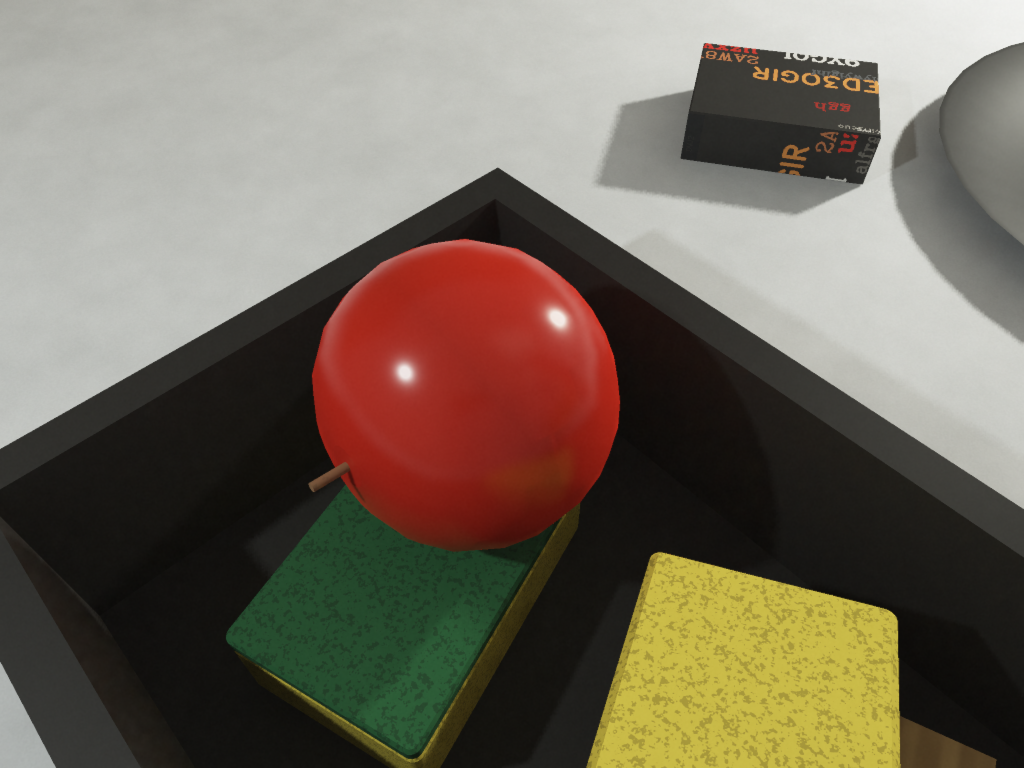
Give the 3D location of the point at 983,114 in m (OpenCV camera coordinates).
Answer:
(0.242, -0.139, 0.414)

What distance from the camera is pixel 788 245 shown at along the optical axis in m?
0.372

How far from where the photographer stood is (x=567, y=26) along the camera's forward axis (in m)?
0.504

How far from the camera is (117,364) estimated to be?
0.331 meters

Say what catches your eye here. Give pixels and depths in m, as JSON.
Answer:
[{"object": "sponge", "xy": [391, 629], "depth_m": 0.219}]

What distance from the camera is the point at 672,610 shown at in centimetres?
18.9

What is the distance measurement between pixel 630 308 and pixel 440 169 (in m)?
0.195

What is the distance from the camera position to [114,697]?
7.40 inches

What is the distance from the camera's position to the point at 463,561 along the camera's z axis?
231mm

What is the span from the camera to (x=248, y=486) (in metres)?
0.274

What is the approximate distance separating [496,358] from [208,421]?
0.365 feet

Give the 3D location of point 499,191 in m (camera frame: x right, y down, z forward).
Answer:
(-0.004, -0.067, 0.280)

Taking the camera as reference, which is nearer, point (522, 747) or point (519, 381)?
point (519, 381)

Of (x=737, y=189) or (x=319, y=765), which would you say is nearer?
(x=319, y=765)

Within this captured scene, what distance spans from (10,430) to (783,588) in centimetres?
28.6

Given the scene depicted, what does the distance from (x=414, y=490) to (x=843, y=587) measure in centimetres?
14.6

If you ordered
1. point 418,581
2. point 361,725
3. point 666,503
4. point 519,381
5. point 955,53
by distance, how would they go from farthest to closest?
point 955,53
point 666,503
point 418,581
point 361,725
point 519,381

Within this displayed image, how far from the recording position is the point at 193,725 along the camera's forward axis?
0.238 m
